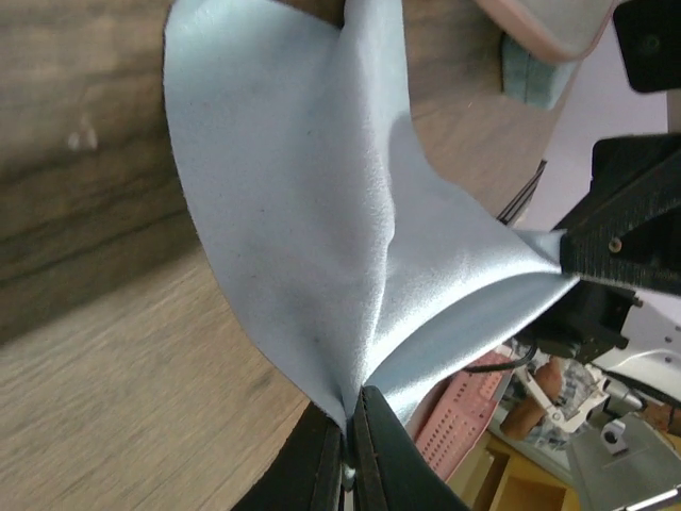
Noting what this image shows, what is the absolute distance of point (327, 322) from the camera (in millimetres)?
84

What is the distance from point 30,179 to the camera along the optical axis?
6.9 centimetres

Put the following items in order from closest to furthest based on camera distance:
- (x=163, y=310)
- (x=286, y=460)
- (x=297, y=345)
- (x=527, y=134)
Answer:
(x=286, y=460) → (x=297, y=345) → (x=163, y=310) → (x=527, y=134)

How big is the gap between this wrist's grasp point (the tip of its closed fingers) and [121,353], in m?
0.057

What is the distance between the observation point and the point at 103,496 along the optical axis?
11.8 centimetres

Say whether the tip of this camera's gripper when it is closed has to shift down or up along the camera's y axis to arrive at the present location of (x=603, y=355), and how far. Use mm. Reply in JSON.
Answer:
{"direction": "down", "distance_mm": 55}

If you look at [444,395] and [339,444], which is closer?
[339,444]

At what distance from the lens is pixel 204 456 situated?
0.157m

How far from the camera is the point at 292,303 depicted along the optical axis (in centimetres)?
8.6

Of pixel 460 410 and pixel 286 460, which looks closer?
pixel 286 460

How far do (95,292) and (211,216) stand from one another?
30mm

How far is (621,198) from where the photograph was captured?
15.0cm

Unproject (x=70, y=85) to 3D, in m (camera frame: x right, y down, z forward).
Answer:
(-0.045, -0.029, 0.068)

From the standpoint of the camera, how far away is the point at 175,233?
100 millimetres

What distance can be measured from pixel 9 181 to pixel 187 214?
3.8cm

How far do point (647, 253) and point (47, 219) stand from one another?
0.687ft

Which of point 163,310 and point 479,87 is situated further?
point 479,87

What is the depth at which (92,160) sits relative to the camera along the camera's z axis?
76mm

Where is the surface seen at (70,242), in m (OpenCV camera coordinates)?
(-0.052, -0.003, 0.079)

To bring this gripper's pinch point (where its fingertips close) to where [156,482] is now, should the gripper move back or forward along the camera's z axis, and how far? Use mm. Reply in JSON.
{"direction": "forward", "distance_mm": 43}

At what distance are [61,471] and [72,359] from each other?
33 mm

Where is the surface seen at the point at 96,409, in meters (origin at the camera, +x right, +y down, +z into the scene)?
(-0.062, 0.037, 0.102)

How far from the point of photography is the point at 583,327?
1.254 ft

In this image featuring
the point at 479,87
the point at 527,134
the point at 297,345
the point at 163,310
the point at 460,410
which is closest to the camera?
the point at 297,345

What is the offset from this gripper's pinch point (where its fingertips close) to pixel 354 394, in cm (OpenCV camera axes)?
(0.1, -0.9, -1.5)

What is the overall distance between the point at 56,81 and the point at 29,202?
0.068 ft

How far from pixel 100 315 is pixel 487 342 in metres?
0.097
